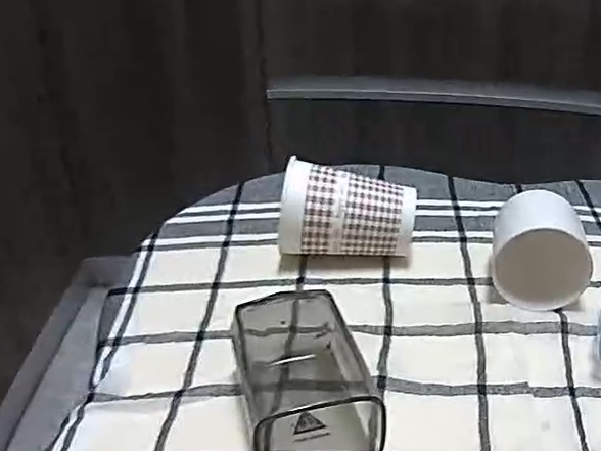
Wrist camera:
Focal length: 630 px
Pushing it away from the image centre, which direction does the white cup at (542, 249) go: left or right?
Answer: Right.
Tap the white cup at (542, 249) on its side nearest the patterned paper cup at (347, 205). Does it scoot left or right as the camera sees it?
Answer: Right.
